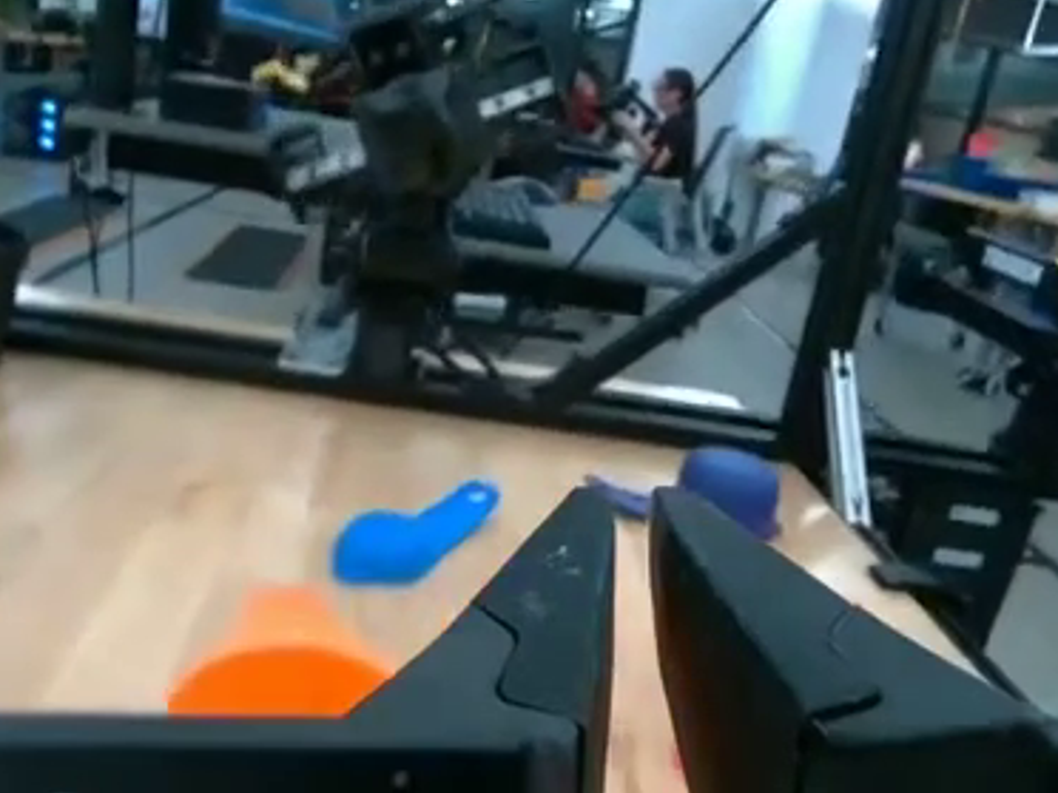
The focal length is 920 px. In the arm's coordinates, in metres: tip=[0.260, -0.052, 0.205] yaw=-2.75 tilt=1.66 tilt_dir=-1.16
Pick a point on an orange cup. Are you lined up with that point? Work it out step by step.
Orange cup: at (294, 669)
Going straight down, the gripper lands: below the picture
Offset right in the picture ≈ -0.072 m
Offset up in the picture ≈ 0.187 m
Picture right, in the arm's axes = (cos(yaw), sin(yaw)) = (cos(-2.75), sin(-2.75)) = (-0.924, -0.382)
Picture up, in the arm's axes = (-sin(yaw), cos(yaw)) = (0.382, -0.924)
Move = offset right × picture right + offset up × picture up = -0.072 × (-0.924, -0.382) + 0.187 × (0.382, -0.924) = (0.138, -0.145) m
Goal = tip + move = (0.260, -0.052) + (0.138, -0.145) = (0.398, -0.197) m
Distance to move = √(0.138² + (-0.145)²) = 0.200 m
Lined up (within 0.02 m)? 0.200 ≥ 0.02, so no
